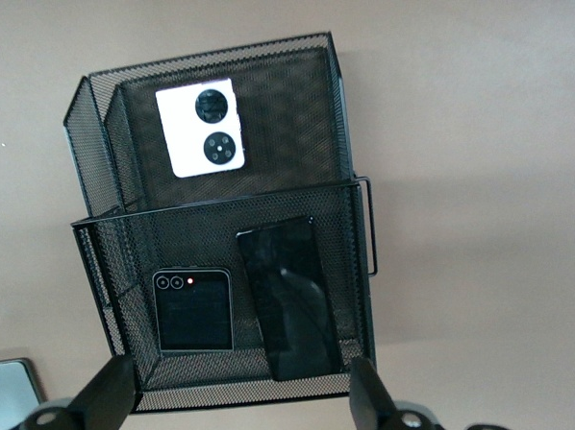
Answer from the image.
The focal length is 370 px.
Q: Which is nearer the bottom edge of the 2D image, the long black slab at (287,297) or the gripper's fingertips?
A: The gripper's fingertips.
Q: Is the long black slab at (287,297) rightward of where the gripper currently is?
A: Yep.
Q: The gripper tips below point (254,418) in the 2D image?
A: Nope.
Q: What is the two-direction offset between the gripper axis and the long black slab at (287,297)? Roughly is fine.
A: 3 centimeters right / 2 centimeters down.
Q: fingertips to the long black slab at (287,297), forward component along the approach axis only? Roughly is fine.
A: 17 centimeters.
